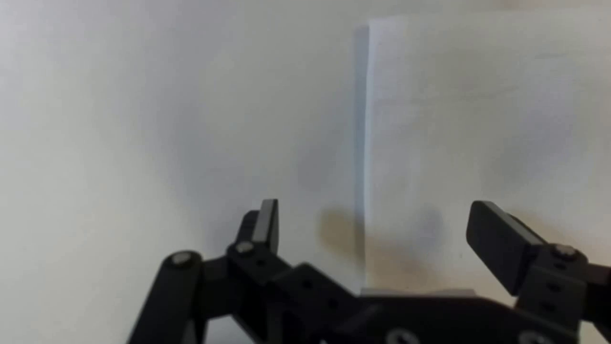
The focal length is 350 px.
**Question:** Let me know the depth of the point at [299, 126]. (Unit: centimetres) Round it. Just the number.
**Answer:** 17

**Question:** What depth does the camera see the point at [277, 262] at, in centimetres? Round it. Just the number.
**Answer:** 11

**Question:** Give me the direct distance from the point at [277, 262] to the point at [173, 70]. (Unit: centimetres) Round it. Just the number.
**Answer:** 11

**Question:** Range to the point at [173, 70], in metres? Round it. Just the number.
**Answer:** 0.16

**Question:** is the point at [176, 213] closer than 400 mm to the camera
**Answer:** Yes.

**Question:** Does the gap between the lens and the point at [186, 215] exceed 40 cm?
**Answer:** No.

